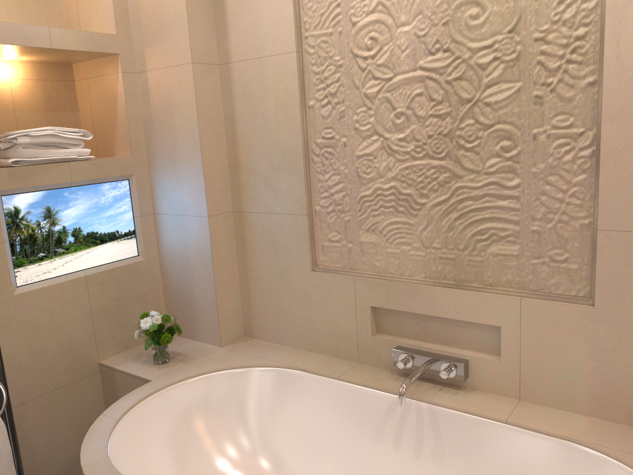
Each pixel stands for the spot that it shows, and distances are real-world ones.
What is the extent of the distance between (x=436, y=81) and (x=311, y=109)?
1.74 feet

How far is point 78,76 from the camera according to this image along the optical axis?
2.60 metres

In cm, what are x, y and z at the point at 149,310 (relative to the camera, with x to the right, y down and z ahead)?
(-79, 35, 261)

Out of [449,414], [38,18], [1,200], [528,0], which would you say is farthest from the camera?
[38,18]

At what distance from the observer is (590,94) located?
5.18 ft

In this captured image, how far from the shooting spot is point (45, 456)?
2.24m

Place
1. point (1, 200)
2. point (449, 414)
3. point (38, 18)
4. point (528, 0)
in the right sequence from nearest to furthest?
point (528, 0)
point (449, 414)
point (1, 200)
point (38, 18)

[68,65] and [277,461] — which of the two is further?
[68,65]

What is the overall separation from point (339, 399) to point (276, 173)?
0.94m

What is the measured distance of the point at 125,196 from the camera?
2.48 meters

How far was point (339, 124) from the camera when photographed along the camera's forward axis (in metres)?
2.10

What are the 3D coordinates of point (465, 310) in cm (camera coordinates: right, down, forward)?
(52, 26, 191)

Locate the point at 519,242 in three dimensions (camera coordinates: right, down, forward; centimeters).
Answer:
(66, 2, 178)

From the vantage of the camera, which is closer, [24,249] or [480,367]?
[480,367]

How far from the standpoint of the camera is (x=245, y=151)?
237cm

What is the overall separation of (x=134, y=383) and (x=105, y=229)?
2.23ft

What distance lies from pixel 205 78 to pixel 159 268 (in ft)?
3.04

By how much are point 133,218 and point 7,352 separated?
0.76 m

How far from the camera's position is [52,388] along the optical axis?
88.2 inches

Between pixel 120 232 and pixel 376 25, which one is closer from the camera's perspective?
pixel 376 25

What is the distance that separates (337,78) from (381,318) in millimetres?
940

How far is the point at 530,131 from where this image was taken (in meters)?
1.69

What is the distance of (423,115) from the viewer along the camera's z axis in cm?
189
